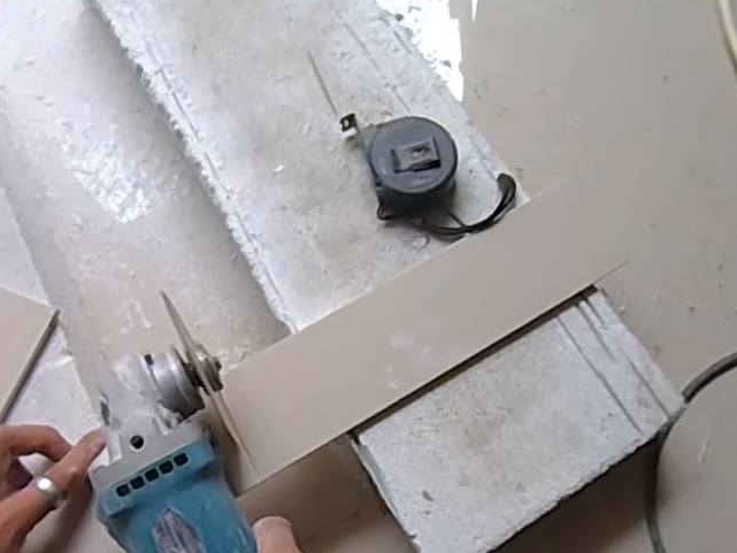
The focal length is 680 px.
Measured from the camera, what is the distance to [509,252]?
473 millimetres

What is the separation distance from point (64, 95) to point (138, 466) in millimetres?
398

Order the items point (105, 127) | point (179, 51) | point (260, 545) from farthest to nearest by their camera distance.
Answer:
point (105, 127) → point (179, 51) → point (260, 545)

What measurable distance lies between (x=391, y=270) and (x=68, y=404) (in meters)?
0.23

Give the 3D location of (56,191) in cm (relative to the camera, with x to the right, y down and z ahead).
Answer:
(-26.5, -7.2, 58.9)

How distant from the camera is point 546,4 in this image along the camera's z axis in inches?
24.78

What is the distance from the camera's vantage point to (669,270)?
54.6 cm

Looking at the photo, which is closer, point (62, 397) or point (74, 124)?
point (62, 397)

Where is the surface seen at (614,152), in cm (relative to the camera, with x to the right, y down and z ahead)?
(20.9, -10.5, 57.8)

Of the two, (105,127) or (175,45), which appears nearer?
(175,45)

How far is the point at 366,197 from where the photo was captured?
1.637ft

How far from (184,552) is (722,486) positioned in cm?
38.0

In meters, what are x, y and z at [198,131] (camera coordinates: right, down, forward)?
(-0.127, -0.109, 0.517)

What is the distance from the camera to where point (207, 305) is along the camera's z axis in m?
0.55

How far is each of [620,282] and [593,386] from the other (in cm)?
12.5

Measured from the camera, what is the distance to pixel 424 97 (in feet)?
1.71

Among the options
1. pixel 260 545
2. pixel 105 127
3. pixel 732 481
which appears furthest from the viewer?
pixel 105 127

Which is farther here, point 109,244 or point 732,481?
point 109,244

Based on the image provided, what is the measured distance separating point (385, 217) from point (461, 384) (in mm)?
128

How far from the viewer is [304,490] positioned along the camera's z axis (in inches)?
19.82

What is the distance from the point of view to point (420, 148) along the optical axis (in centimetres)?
47.5

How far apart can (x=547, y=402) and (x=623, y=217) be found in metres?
0.20

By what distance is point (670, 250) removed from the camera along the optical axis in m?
0.55
